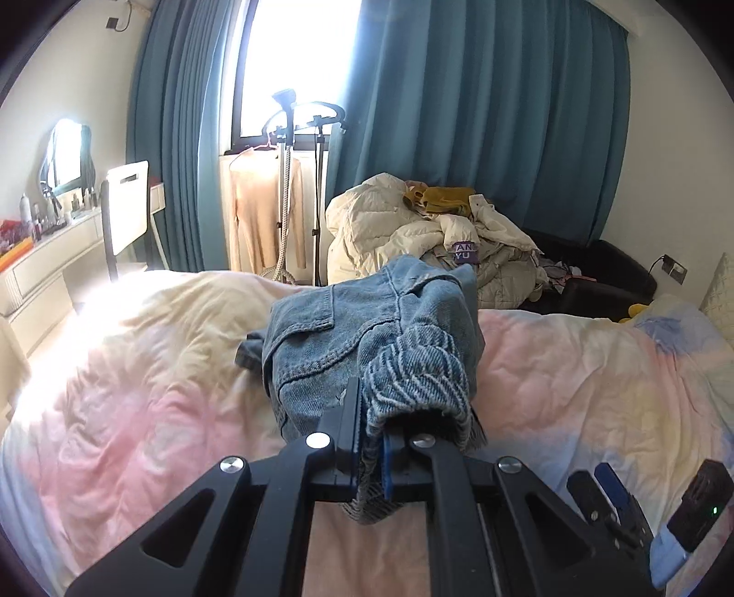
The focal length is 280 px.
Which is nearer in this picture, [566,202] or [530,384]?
[530,384]

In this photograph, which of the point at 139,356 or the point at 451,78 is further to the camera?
the point at 451,78

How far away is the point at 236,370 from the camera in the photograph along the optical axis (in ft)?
1.166

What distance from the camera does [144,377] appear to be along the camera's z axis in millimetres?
310

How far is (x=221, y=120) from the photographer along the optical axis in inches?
44.91

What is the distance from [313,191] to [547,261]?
1.323m

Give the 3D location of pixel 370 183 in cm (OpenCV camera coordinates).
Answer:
(2.0, -60.7, 121.5)

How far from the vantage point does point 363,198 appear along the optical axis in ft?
3.393

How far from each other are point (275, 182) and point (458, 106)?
0.952m

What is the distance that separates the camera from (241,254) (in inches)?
47.69

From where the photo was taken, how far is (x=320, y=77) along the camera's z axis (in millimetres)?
1094

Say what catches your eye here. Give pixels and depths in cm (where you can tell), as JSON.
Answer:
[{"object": "denim garment", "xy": [368, 329]}, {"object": "bed", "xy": [138, 390], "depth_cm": 29.1}]

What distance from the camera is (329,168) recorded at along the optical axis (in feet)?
4.040

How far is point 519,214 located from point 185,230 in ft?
6.291

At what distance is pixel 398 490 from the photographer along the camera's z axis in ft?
0.219

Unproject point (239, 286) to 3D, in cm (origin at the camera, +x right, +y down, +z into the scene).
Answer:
(-23.2, -5.0, 47.7)

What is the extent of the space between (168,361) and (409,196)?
1052mm

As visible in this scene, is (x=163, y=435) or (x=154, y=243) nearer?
(x=163, y=435)
